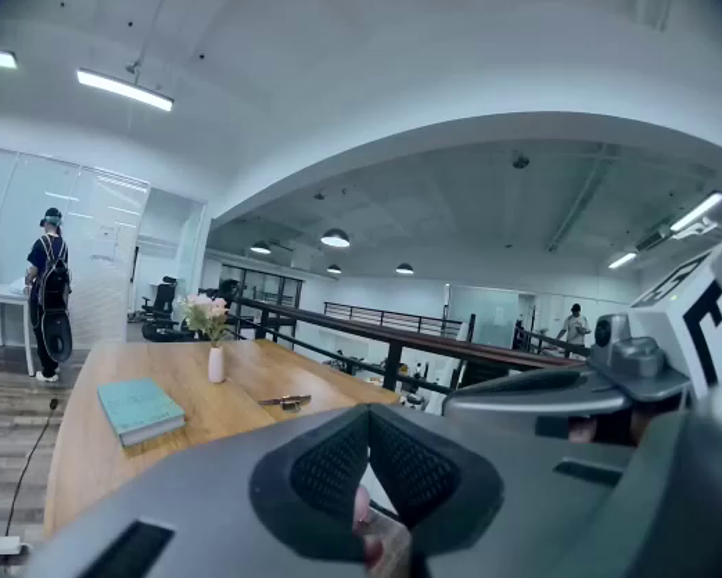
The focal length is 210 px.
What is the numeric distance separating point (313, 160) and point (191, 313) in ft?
4.88

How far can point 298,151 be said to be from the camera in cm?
170.0

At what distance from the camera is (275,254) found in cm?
565.2

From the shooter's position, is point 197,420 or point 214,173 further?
point 214,173

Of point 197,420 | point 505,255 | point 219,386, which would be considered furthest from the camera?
point 505,255

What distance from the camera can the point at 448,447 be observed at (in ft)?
0.19

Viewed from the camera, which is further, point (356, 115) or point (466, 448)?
point (356, 115)

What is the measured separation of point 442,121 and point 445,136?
0.339 feet

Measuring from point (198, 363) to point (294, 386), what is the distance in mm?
388

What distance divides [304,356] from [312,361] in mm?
72

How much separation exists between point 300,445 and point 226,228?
20.317 feet

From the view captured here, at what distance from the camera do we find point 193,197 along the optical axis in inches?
102.48

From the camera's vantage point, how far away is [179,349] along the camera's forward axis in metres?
0.71

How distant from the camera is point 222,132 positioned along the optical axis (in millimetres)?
2385

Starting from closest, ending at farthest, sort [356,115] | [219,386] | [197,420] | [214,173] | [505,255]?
1. [197,420]
2. [219,386]
3. [356,115]
4. [214,173]
5. [505,255]

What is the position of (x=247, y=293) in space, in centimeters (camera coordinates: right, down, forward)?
(-314.8, 9.3, 537.6)

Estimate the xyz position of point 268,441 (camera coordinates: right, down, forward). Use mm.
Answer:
(-34, 55, 61)

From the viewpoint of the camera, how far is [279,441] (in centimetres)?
6.2

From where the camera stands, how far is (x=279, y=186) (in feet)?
6.31

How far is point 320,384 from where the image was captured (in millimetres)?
694

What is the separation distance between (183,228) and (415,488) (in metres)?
4.64

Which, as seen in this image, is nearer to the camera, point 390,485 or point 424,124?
point 390,485

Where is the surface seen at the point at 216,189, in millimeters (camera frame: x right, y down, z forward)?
(-2323, -1641, 2836)
